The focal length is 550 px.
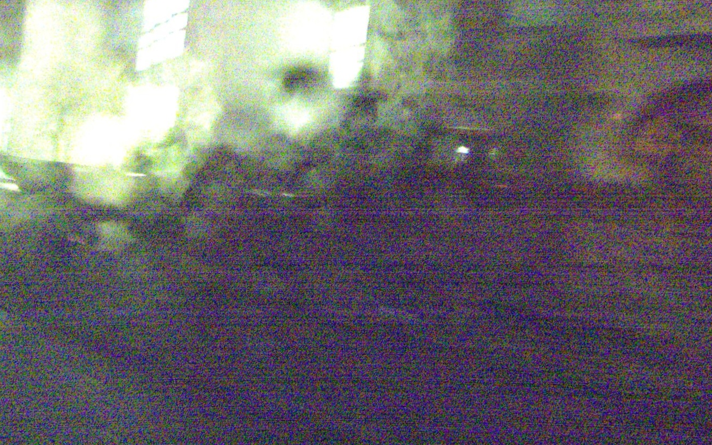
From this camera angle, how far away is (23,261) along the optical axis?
24.4ft

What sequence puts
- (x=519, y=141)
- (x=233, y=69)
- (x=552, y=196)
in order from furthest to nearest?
1. (x=233, y=69)
2. (x=519, y=141)
3. (x=552, y=196)

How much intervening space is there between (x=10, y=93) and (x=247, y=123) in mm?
14062

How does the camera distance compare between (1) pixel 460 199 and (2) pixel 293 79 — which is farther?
(2) pixel 293 79

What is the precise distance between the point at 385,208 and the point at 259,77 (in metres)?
12.0

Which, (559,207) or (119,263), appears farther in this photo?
(119,263)

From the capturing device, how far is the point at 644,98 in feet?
29.7

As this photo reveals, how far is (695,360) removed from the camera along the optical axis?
17.5 ft

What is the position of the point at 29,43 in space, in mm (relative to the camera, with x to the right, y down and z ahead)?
(-12509, -6601, 19668)

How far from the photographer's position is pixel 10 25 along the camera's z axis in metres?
23.6

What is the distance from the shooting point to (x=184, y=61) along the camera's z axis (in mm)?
16374

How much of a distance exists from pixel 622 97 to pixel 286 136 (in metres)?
11.8

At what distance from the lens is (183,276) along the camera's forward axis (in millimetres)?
7823

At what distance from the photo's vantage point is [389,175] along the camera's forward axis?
688cm

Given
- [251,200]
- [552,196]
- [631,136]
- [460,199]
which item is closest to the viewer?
[552,196]

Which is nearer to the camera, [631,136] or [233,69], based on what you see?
[631,136]

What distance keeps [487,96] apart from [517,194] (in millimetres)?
6541

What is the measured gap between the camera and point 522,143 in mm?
11776

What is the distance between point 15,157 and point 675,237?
71.4 feet

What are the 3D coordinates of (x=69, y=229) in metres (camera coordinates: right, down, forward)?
(-5.03, 0.12, 9.22)

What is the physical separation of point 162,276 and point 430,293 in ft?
13.2

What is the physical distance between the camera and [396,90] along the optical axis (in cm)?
1299

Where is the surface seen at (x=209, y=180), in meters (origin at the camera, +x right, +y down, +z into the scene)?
(-2.17, -0.59, 7.89)
